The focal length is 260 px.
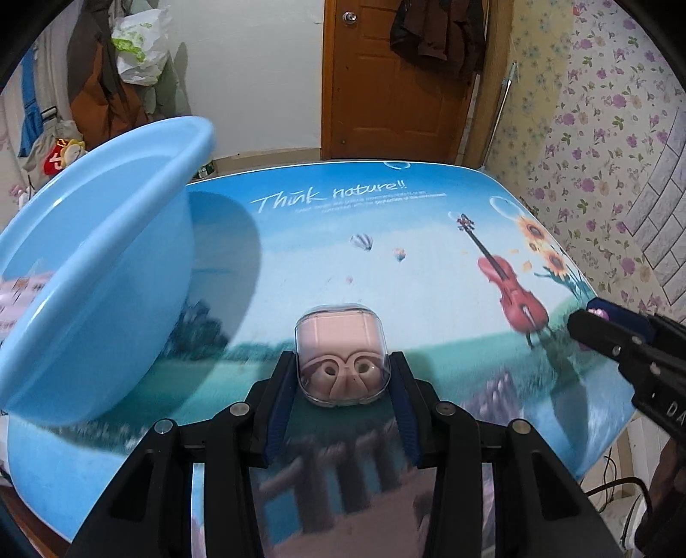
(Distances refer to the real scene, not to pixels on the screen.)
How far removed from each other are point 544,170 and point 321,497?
4.536 feet

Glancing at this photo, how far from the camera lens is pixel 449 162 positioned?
1.493 metres

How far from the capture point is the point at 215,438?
0.061m

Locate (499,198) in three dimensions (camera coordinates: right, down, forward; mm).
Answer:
(184, -108, 255)

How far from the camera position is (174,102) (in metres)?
0.761

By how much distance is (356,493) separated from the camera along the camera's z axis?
0.090 m

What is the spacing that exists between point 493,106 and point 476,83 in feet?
0.702

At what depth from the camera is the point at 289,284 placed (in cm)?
15.6

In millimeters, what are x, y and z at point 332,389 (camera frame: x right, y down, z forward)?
(-4, 41, 106)

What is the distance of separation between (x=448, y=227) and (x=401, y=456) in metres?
0.179

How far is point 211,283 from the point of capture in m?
0.154

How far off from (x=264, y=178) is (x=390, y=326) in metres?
0.198

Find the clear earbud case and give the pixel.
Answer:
[341, 356]

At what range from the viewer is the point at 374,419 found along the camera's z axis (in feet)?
0.366

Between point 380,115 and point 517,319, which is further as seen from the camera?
point 380,115

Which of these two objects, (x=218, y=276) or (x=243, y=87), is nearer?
(x=218, y=276)

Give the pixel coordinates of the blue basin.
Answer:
[128, 240]

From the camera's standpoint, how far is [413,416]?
75 millimetres

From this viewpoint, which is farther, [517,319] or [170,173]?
[517,319]
